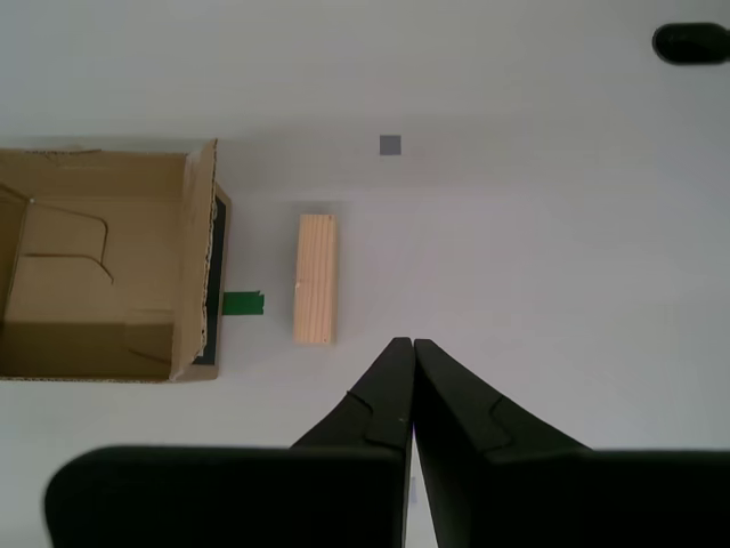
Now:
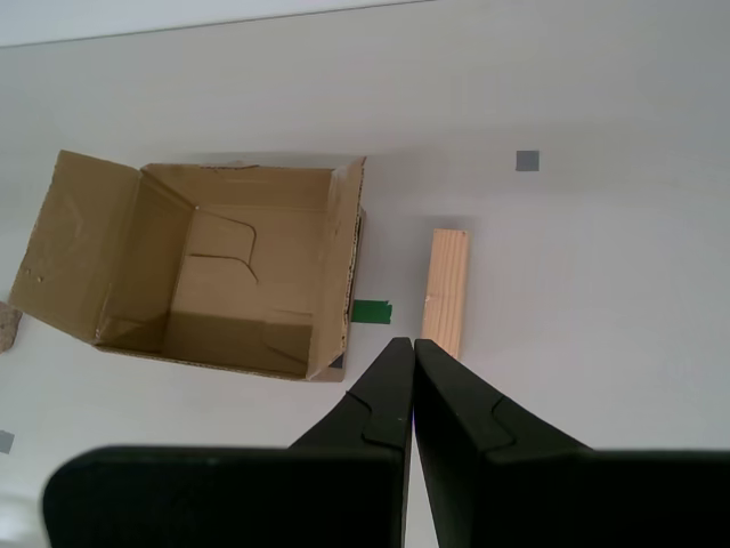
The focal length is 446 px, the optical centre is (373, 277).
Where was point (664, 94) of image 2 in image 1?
[503, 85]
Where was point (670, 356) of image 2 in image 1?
[518, 320]
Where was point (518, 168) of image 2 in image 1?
[381, 153]
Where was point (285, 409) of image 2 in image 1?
[154, 414]
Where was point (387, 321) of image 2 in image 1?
[260, 311]
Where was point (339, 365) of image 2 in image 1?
[209, 362]
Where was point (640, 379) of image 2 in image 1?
[495, 343]
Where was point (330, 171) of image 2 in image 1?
[183, 156]
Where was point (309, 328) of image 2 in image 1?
[171, 325]
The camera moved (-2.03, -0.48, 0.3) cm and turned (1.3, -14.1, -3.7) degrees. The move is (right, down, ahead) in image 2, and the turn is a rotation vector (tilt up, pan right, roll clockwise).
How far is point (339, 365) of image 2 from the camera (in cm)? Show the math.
Same point in image 1: (209, 362)
Lens distortion: small
With the camera's turn undone = (209, 362) rotated by (-1.3, 14.1, 3.7) degrees = (320, 361)
Shift in x = 320 - 339 = -19 px
Pixels from centre = 320 - 373 = -53 px
Depth = (focal length × move right - pixels from centre × move ahead) / shift = (446 × (-2.03) - (-53) × 0.3) / (-19) = (-905.38 - (-15.9)) / (-19) = -889.48 / (-19) = 46.8 cm
